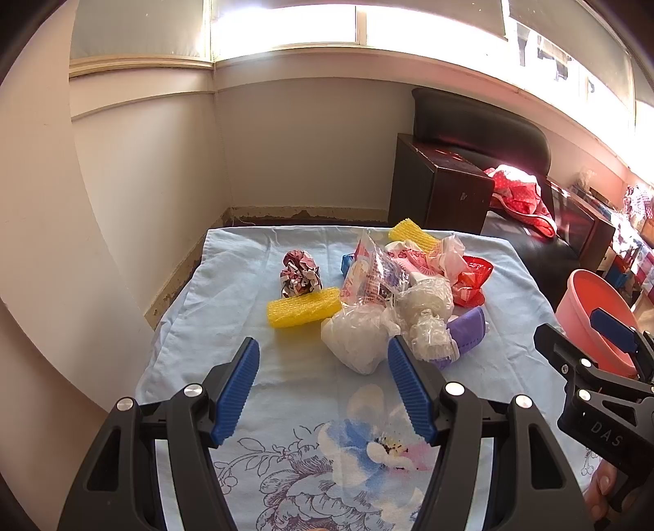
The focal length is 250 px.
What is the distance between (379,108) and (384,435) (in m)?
1.283

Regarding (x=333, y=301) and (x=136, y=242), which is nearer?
(x=333, y=301)

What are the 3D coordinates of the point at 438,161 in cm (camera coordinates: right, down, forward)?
(31.6, -32.1, 59.9)

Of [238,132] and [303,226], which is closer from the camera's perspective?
[303,226]

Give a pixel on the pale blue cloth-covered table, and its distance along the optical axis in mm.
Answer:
(229,286), 304 mm

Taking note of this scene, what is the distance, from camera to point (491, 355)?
0.223 metres

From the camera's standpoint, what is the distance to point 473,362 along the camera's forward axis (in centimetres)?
21.9

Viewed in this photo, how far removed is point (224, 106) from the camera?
3.356 ft

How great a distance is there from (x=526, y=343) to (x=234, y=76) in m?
1.441

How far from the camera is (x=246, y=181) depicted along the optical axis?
4.357 feet

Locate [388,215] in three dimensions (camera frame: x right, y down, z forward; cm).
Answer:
(36.4, -34.9, 137.1)

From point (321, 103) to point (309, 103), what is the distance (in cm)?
5.6

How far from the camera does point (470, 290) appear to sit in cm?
26.4

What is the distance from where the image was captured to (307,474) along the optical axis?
144 mm

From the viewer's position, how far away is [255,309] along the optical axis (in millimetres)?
277

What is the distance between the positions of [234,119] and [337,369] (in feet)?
4.393

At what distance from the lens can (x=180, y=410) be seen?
6.1 centimetres

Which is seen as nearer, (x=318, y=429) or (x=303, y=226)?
(x=318, y=429)
